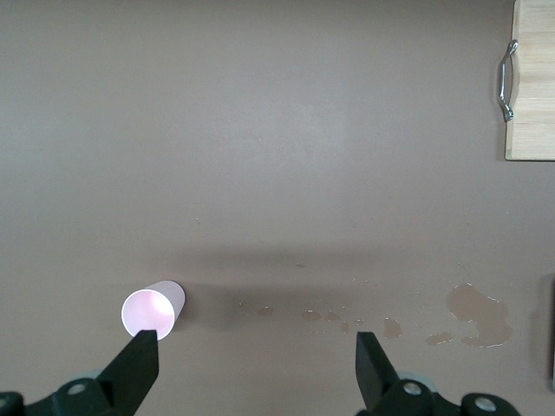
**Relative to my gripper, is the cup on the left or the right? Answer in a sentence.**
I'd say left.

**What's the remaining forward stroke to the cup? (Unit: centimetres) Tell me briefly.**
35.8cm more.

